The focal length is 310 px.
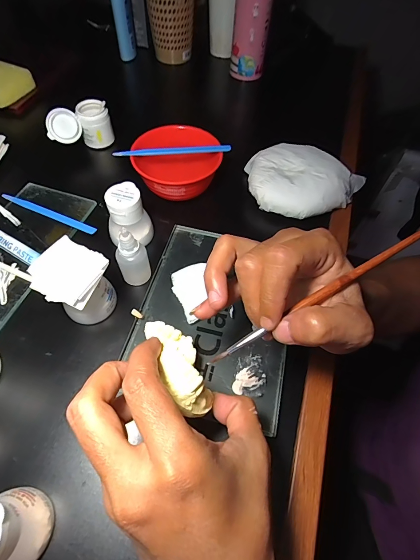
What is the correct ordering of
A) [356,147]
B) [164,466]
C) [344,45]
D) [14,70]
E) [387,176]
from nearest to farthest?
[164,466] < [14,70] < [344,45] < [387,176] < [356,147]

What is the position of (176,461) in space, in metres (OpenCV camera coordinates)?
(-0.015, 0.081, 0.140)

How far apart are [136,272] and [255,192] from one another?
179mm

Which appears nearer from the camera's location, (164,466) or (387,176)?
(164,466)

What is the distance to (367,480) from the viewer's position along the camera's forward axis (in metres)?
0.421

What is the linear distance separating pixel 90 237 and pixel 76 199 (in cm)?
6.9

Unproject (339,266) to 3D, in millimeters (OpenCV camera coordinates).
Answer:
(85, -9, 205)

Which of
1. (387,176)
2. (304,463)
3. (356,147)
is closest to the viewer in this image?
(304,463)

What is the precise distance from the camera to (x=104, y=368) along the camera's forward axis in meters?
0.180

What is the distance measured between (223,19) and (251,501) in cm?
71.7

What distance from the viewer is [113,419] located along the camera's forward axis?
159mm

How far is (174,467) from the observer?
0.139 metres

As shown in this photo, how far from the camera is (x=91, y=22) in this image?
656 mm

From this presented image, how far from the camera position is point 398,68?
0.788m

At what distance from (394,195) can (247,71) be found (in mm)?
713

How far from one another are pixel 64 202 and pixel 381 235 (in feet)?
3.790

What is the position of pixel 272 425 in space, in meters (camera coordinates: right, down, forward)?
(0.054, 0.124, 0.268)

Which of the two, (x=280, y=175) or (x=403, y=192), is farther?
(x=403, y=192)

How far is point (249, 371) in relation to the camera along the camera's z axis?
284 mm

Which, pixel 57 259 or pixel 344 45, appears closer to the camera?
pixel 57 259

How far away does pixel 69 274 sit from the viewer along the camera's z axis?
0.889 feet

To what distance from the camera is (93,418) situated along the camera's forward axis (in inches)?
6.04

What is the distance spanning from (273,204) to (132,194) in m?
0.167
